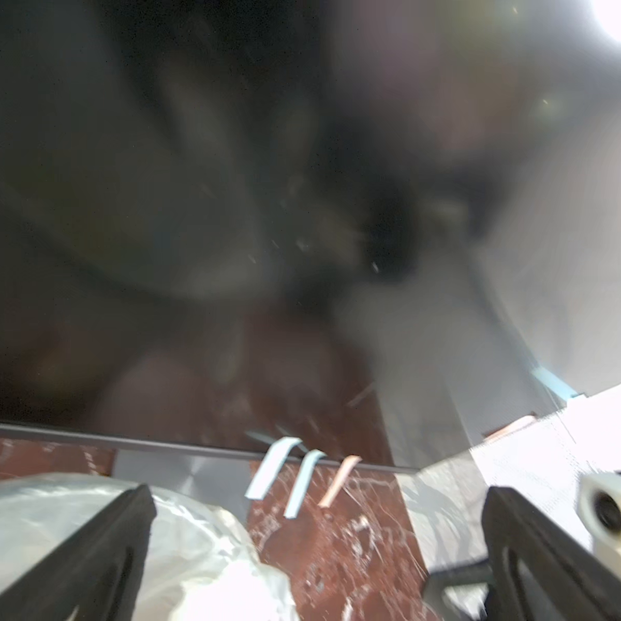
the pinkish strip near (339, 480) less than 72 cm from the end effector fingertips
Yes.
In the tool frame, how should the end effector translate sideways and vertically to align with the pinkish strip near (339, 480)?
Right 2.8 cm, down 28.6 cm.
